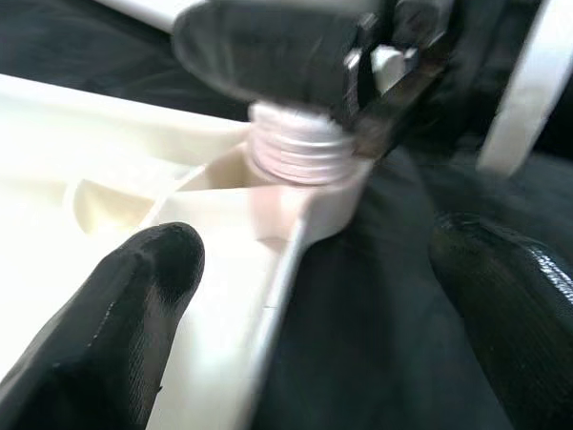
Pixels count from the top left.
Question: If I'm looking through this camera, how far away is the point at (72,161)?
Answer: 0.184 m.

Question: Is it the point at (265,252) or the point at (547,277) that's farther from the camera?
Answer: The point at (265,252).

Question: How far from the camera would you say the point at (273,82) is?
Answer: 0.090 m.

Question: What's the z-distance of the point at (503,337) from the camera?
Answer: 0.070 m.

Question: Estimate how far from the lens the point at (358,83) is.
Answer: 0.080 m.

